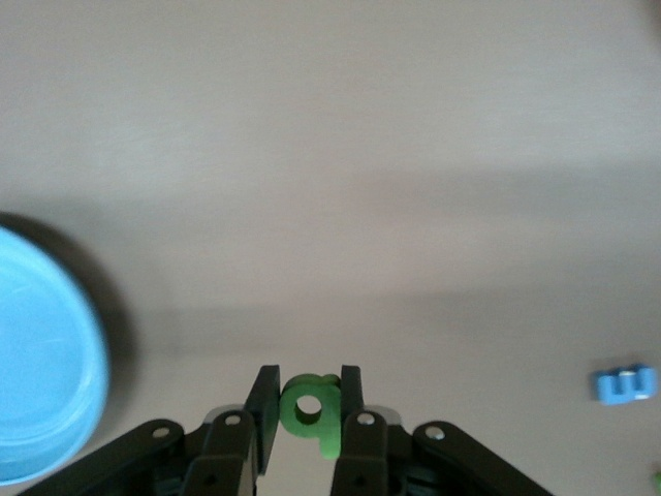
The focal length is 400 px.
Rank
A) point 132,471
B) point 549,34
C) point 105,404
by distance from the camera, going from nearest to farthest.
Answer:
point 132,471 → point 549,34 → point 105,404

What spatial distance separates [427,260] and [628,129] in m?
0.153

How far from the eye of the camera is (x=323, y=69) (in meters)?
0.253

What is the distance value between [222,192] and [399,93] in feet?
0.435

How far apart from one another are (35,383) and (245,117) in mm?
249

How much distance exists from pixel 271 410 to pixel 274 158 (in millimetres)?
172

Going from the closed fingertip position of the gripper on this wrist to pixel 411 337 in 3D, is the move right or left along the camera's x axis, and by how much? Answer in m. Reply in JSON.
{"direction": "right", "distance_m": 0.066}

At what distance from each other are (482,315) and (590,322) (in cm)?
7.7

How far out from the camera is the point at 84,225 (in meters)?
0.276

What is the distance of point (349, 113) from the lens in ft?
0.845

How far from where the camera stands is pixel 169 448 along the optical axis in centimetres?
10.6

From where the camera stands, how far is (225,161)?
10.45 inches

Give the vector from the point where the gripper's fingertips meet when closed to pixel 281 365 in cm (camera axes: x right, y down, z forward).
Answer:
(-2.8, 2.0, 12.9)

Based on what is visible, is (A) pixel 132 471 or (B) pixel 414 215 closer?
(A) pixel 132 471

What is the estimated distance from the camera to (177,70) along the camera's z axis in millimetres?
255

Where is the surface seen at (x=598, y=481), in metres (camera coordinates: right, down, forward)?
(0.205, 0.177, 0.307)

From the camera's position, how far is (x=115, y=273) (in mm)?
281

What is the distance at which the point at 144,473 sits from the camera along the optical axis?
0.329 feet

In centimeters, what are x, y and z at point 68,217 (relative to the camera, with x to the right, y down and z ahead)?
(-18.3, -2.4, 27.5)

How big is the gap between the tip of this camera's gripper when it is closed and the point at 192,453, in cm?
6.2

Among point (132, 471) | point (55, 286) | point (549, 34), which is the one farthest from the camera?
point (55, 286)

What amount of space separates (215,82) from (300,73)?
0.180 feet

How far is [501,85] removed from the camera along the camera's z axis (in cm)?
25.3

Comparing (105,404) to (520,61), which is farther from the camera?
(105,404)

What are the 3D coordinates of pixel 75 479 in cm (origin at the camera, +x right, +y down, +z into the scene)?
(-5.9, 5.2, 9.1)

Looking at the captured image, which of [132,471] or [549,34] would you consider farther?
[549,34]

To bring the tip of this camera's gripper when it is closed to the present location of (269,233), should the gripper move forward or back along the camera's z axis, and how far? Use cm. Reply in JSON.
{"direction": "forward", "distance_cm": 11.0}
